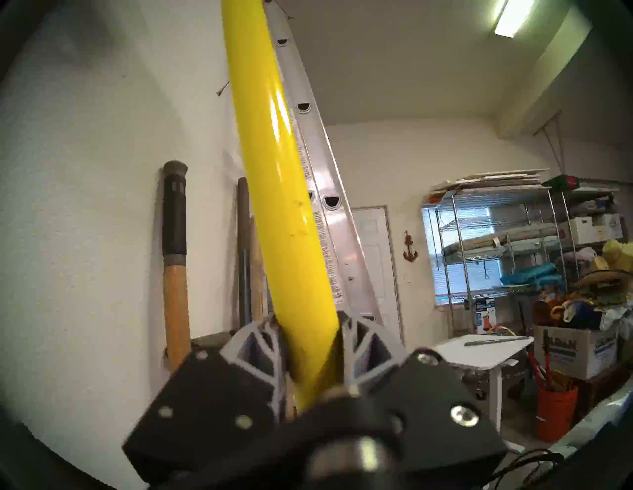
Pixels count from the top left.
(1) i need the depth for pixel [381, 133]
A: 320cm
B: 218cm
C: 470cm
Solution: A
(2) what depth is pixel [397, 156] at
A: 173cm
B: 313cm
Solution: B
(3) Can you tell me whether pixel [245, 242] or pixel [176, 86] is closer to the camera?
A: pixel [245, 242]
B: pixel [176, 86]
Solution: B
